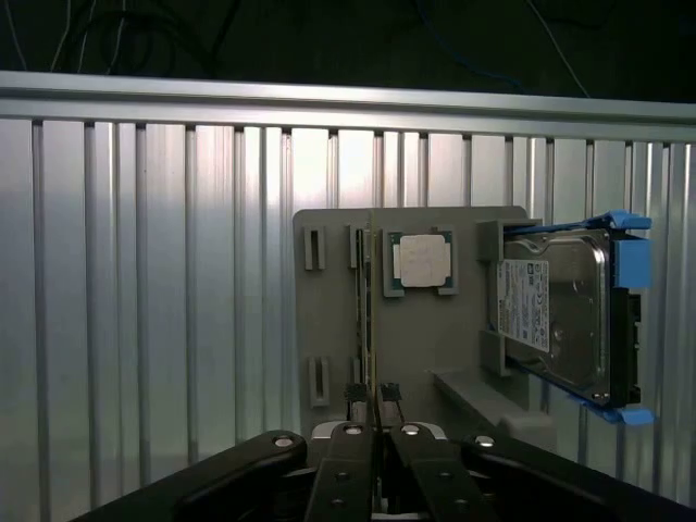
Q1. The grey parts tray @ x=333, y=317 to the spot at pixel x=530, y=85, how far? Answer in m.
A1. 1.217 meters.

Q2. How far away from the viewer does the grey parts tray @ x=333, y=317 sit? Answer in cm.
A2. 36.1 centimeters.

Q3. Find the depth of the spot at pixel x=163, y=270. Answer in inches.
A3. 13.9 inches.

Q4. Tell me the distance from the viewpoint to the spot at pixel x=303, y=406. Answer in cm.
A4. 36.2 centimeters.

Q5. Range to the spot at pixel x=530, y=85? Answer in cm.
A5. 127.1 centimeters.

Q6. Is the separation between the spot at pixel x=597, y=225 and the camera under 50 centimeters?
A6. Yep.

